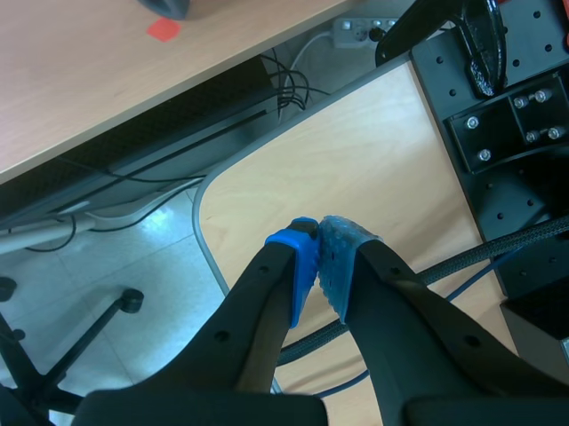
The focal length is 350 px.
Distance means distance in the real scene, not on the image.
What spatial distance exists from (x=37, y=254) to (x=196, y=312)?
18.83 inches

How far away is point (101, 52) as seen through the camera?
308 millimetres

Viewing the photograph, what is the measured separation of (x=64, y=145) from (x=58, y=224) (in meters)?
0.612

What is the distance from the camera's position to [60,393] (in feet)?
2.908

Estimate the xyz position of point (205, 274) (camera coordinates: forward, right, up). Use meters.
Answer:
(1.009, -0.235, -0.158)

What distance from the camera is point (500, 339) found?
330 millimetres

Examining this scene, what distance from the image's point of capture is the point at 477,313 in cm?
32.8

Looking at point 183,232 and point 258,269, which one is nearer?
point 258,269

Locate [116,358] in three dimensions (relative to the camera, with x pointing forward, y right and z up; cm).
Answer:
(103.2, -51.0, -41.5)

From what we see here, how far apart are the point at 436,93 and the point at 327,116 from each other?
95mm

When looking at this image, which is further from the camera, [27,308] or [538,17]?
[27,308]

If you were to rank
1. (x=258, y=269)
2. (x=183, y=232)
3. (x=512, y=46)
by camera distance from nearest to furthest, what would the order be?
(x=258, y=269)
(x=512, y=46)
(x=183, y=232)

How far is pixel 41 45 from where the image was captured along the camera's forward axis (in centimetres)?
30.7

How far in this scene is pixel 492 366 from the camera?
0.194ft

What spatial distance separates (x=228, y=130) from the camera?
0.538m

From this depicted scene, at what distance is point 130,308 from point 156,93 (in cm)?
82.7

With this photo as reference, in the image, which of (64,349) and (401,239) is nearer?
(401,239)

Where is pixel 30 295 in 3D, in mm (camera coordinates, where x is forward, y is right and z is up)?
(1001, -743, -218)

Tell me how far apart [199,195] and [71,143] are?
0.134 metres

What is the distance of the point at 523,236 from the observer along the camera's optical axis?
275mm

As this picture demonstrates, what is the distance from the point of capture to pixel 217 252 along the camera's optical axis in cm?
31.8

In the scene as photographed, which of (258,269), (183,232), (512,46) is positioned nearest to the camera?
(258,269)

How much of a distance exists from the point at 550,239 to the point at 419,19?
23.9 centimetres
